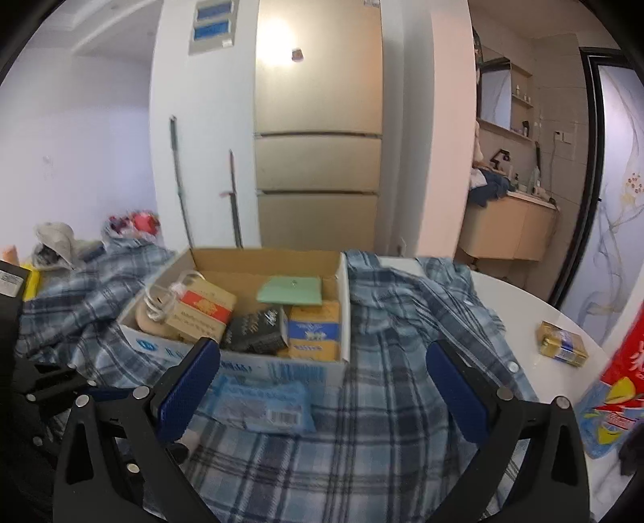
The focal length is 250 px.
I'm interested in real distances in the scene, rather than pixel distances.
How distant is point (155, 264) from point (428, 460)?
0.475m

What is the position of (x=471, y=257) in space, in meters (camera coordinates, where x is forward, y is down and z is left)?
(1.640, -0.084, -1.145)

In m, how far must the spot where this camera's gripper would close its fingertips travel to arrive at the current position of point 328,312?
0.133

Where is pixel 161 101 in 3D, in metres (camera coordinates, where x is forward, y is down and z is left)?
(1.124, -1.136, 1.086)

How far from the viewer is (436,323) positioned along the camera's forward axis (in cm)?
23.5

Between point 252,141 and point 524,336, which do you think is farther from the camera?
point 252,141

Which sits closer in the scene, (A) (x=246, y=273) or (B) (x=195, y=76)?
(A) (x=246, y=273)

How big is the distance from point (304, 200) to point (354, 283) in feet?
2.411

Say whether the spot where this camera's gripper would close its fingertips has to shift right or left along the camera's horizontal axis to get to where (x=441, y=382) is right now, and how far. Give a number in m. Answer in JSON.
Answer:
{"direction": "right", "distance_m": 0.049}

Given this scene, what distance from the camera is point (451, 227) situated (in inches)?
44.76

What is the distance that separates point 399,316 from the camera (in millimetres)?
277

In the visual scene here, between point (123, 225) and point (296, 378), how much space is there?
2951 millimetres

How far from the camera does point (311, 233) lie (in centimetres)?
107.8

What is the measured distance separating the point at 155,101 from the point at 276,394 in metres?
1.918

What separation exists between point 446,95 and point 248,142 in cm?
113.5

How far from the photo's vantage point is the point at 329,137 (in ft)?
2.886

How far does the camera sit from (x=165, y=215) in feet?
5.050

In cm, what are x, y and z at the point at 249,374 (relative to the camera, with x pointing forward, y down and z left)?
(19.9, 9.4, 6.4)

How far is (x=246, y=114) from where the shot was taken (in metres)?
1.237

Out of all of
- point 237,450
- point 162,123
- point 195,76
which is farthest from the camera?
point 162,123

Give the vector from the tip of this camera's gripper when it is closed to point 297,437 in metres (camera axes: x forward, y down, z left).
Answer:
(0.028, 0.094, 0.019)

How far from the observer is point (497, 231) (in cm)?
112.1

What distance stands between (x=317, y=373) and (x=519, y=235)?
154.8 cm

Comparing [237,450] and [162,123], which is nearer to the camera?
[237,450]

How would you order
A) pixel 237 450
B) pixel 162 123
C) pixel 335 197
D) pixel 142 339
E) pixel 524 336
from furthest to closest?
pixel 162 123 > pixel 335 197 > pixel 524 336 > pixel 142 339 > pixel 237 450

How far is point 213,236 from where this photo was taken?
1.628 meters

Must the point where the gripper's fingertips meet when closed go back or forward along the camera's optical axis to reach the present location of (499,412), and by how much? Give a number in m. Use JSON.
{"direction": "back", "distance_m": 0.077}
